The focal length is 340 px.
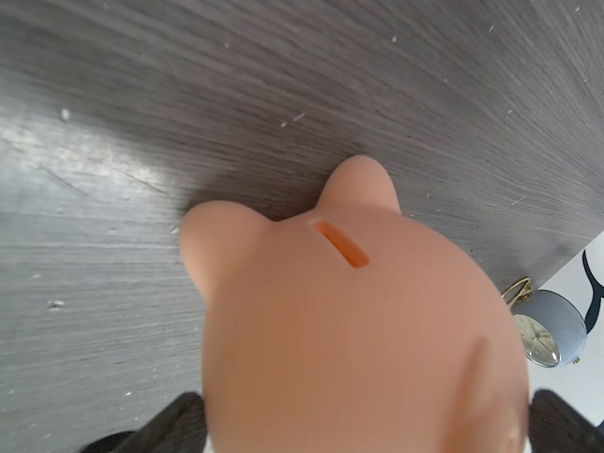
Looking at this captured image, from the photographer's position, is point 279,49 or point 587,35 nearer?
point 279,49

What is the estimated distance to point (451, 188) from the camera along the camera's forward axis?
0.591 feet

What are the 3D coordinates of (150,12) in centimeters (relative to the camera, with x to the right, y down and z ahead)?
(-3.3, -4.5, 8.2)

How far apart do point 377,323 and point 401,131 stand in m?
0.086

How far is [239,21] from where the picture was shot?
0.089m

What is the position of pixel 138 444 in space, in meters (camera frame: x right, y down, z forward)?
(-0.034, 0.044, 0.081)

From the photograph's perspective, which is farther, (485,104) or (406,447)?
(485,104)

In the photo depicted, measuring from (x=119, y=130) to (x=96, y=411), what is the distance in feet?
0.503

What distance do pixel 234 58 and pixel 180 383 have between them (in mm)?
175

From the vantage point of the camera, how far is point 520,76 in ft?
0.457

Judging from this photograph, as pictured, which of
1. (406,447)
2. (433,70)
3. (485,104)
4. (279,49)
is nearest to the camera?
(406,447)

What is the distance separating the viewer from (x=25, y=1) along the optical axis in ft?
0.247

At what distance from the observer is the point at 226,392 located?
0.088m

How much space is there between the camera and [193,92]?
3.85 inches

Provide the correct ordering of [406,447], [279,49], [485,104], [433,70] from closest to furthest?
[406,447] → [279,49] → [433,70] → [485,104]

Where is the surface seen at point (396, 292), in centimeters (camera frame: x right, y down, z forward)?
(2.4, 1.5, 8.2)

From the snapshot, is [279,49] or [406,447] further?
[279,49]

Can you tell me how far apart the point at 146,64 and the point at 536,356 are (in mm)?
504

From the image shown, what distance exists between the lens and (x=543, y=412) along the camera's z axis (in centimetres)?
7.9

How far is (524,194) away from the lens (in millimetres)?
226

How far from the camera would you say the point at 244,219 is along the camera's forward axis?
11.3 cm

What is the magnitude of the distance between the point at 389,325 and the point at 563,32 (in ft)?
0.492

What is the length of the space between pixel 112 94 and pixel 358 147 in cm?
8.0
